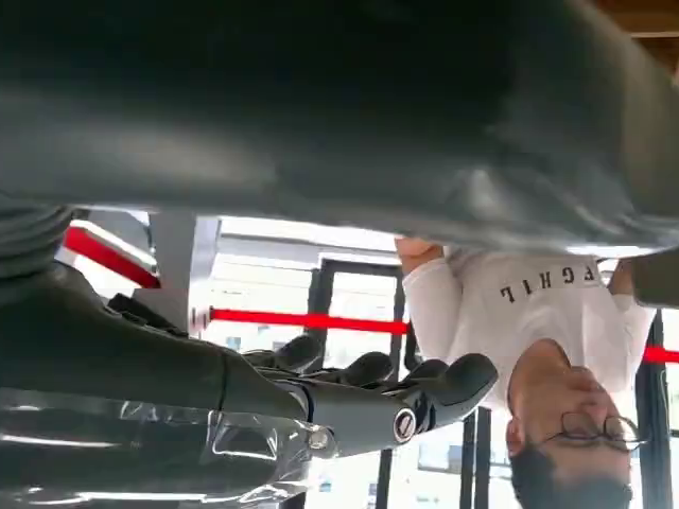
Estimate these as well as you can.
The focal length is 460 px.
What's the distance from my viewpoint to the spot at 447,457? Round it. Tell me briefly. 3.3 metres, roughly.
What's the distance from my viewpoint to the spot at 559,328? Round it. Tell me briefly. 0.9 metres, roughly.
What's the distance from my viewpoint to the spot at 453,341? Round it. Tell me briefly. 0.9 metres, roughly.
